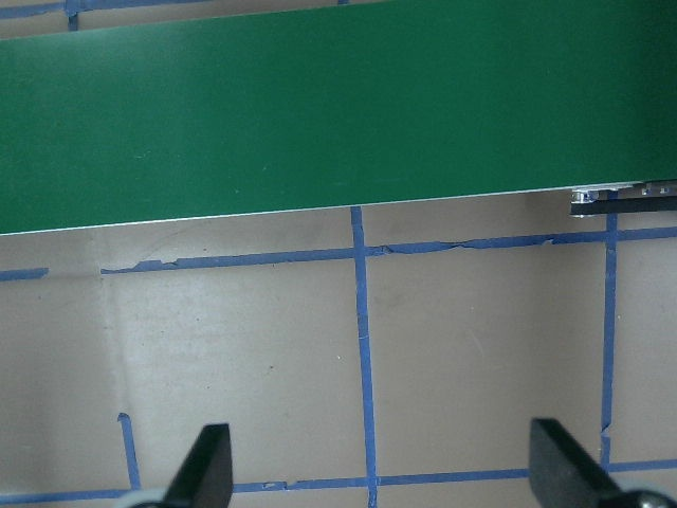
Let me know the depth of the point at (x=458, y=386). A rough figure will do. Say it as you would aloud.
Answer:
four hundred eighty-nine millimetres
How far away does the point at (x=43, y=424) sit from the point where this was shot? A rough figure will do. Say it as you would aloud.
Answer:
five hundred millimetres
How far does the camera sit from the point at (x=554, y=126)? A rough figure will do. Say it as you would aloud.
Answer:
three hundred eighty millimetres
